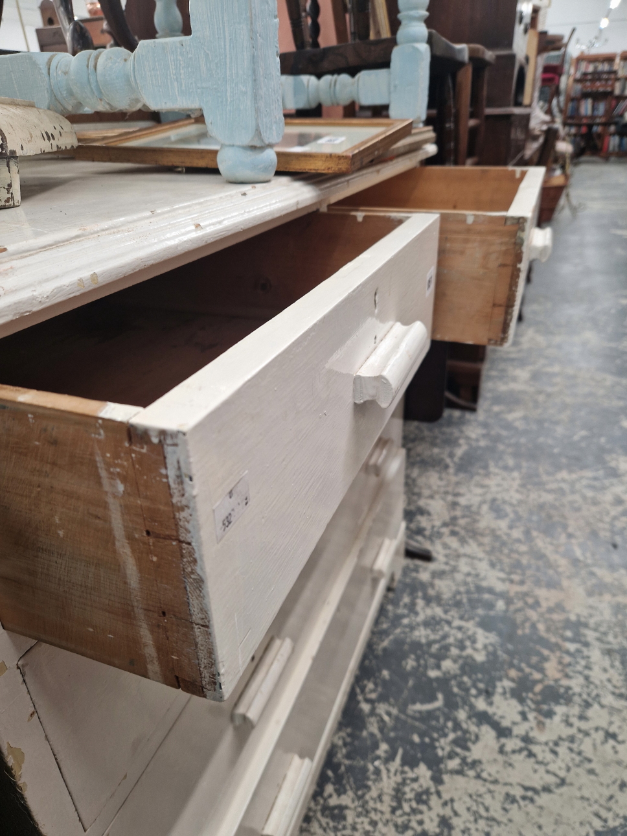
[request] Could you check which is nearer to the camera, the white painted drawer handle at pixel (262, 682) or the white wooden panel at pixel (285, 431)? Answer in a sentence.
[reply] It's the white wooden panel.
